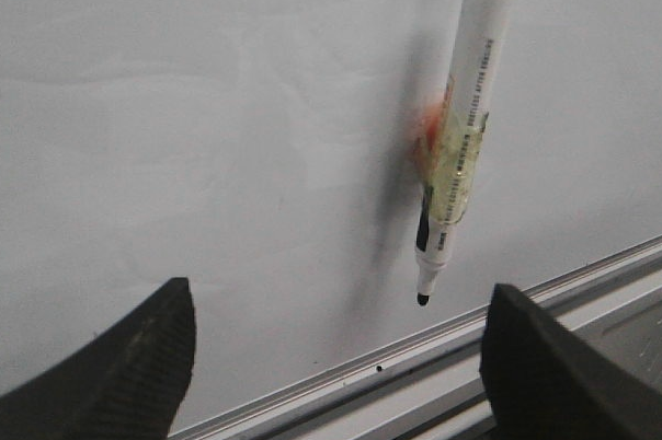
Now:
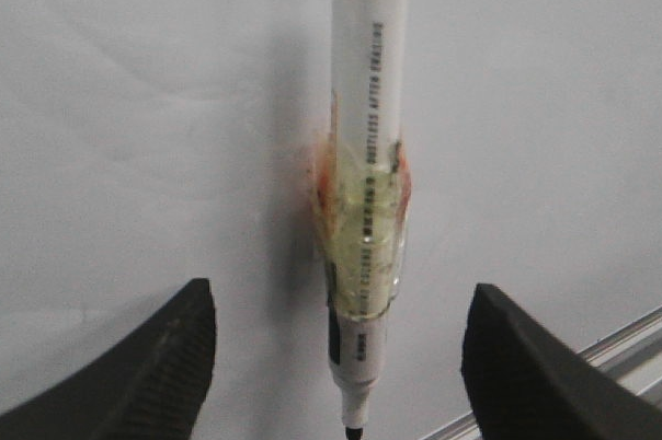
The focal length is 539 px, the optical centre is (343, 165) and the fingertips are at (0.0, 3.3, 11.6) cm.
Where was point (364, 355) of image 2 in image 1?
[442, 246]
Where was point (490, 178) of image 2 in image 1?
[530, 132]
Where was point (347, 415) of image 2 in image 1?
[421, 285]
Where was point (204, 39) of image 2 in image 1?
[375, 38]
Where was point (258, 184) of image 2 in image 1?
[386, 130]
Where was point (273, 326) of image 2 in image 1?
[377, 224]
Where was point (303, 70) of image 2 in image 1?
[425, 57]
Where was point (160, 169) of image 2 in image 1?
[336, 117]
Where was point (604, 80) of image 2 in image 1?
[618, 58]
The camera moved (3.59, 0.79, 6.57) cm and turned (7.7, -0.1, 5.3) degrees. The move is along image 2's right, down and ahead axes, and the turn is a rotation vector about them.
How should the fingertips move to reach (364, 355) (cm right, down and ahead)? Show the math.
Same point in image 1: (442, 246)
Lens distortion: small
With the camera's turn undone = (442, 246) rotated by (-7.7, 0.1, -5.3) degrees = (457, 312)
Parallax in x = 457 - 364 = 93 px
Pixels from centre = 457 - 343 = 114 px
Depth = (focal length * move right - pixels from centre * move ahead) / parallax = (539 * 3.59 - 114 * 6.57) / 93 = (1935.01 - 748.98) / 93 = 1186.03 / 93 = 12.8 cm
Right of the camera = (x - centre x) * depth / focal length = (364 - 343) * 12.8 / 539 = 0.5 cm
Down from the camera = (y - centre y) * depth / focal length = (355 - 165) * 12.8 / 539 = 4.5 cm
From the fingertips = (right, down, depth) - fingertips = (0.5, 4.5, 12.8) - (0.0, 3.3, 11.6) = (0.5, 1.2, 1.2) cm
Between the fingers? maybe
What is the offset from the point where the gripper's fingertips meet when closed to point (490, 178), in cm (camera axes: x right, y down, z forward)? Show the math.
Same point in image 1: (530, 132)
Lens distortion: small
With the camera's turn undone = (530, 132) rotated by (-7.7, 0.1, -5.3) degrees = (530, 187)
Parallax in x = 530 - 490 = 40 px
Pixels from centre = 530 - 343 = 187 px
Depth = (focal length * move right - pixels from centre * move ahead) / parallax = (539 * 3.59 - 187 * 6.57) / 40 = (1935.01 - 1228.59) / 40 = 706.42 / 40 = 17.7 cm
Right of the camera = (x - centre x) * depth / focal length = (490 - 343) * 17.7 / 539 = 4.8 cm
Down from the camera = (y - centre y) * depth / focal length = (178 - 165) * 17.7 / 539 = 0.4 cm
From the fingertips = (right, down, depth) - fingertips = (4.8, 0.4, 17.7) - (0.0, 3.3, 11.6) = (4.8, -2.9, 6.1) cm
Between the fingers? no
